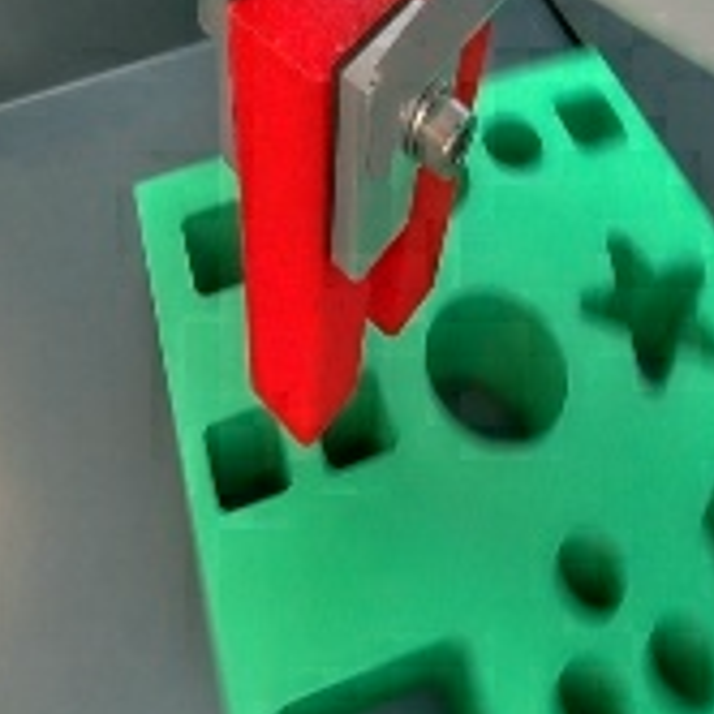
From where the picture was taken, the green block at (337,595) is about 21.7 cm away.
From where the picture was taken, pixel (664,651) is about 23.3 cm away.
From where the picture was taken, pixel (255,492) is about 27.4 cm away.
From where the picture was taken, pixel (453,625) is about 21.6 cm away.
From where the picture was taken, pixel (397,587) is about 22.0 cm away.
